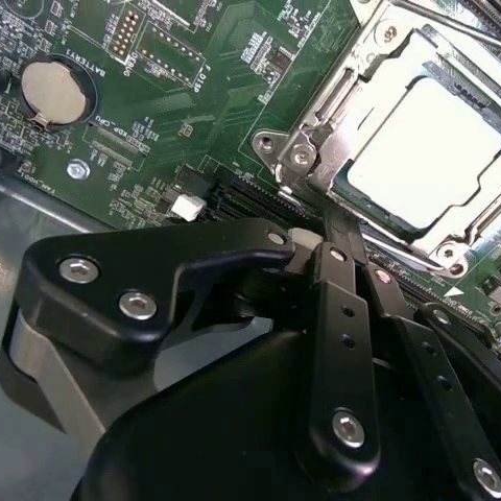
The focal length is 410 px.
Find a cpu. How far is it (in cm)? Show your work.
Pixel: (430, 151)
Edges: (387, 210), (469, 106)
Apparent size = √((469 − 387)² + (210 − 106)²) = 132 px
Real size ≈ 4.4 cm
Depth = focal length × real size / apparent size = 410 × 4.4 / 132 = 13.7 cm
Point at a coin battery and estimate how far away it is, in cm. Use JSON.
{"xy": [55, 88], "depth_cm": 13.3}
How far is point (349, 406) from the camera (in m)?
0.067
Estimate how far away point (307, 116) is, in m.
0.139
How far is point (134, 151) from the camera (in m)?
0.150
